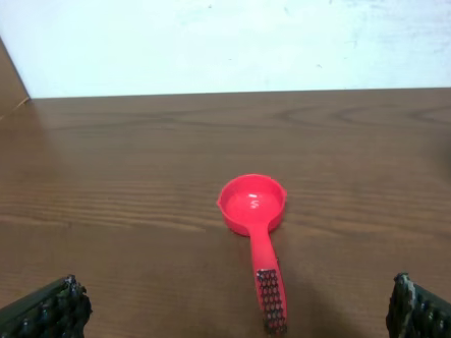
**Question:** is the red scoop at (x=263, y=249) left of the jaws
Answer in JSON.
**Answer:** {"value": false}

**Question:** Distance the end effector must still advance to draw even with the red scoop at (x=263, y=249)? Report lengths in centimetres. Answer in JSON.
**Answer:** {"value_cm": 15.5}

